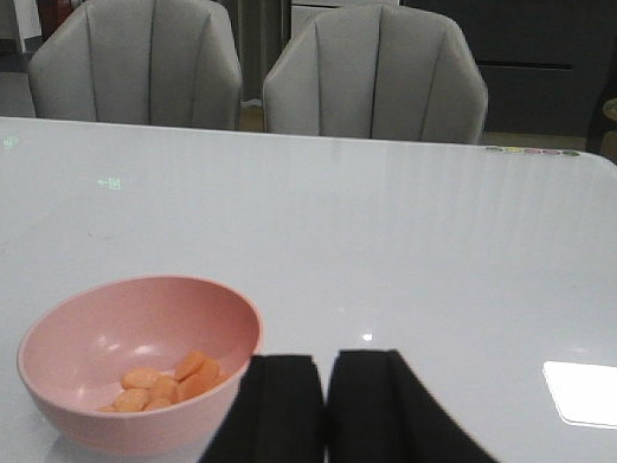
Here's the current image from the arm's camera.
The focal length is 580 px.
[INFO] farther from viewpoint the pink bowl located at column 136, row 364 vs the spot at column 26, row 227: The spot at column 26, row 227.
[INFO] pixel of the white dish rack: Not found.
